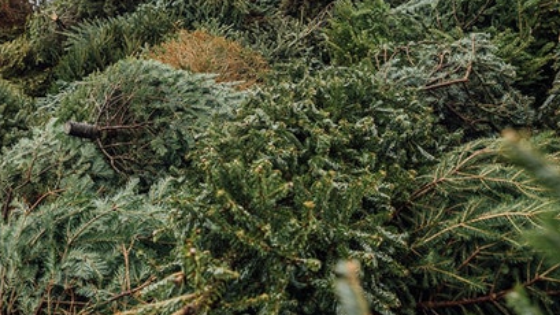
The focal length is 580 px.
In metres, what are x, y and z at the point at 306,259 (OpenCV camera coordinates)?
(0.07, 0.35, 2.03)

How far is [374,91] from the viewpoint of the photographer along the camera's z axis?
10.4 feet

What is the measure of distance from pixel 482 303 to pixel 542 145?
1.09 meters

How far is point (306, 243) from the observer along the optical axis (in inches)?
83.6

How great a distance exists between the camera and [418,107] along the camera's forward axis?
3309mm

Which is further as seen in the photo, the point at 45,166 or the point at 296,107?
the point at 45,166

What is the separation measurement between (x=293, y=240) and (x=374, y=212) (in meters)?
0.53

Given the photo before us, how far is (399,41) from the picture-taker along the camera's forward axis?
533 centimetres

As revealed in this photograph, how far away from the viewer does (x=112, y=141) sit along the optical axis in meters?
3.99

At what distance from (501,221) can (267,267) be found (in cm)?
100

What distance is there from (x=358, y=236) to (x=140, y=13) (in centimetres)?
597

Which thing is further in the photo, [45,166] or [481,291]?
[45,166]

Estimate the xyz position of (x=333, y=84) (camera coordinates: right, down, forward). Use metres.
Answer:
(0.25, -0.37, 3.07)

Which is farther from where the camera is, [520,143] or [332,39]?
[332,39]

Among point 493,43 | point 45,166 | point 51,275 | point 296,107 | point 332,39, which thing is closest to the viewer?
point 51,275

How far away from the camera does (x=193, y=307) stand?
5.95 ft

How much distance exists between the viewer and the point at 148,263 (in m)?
2.47

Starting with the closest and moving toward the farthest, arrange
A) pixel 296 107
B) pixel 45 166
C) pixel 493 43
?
pixel 296 107 < pixel 45 166 < pixel 493 43

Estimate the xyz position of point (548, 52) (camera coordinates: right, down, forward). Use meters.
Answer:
(2.01, -0.82, 5.07)

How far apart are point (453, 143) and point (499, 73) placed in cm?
83

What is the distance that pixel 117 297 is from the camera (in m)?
2.15

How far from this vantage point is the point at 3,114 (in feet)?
15.9

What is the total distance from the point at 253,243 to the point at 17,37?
7.52 metres
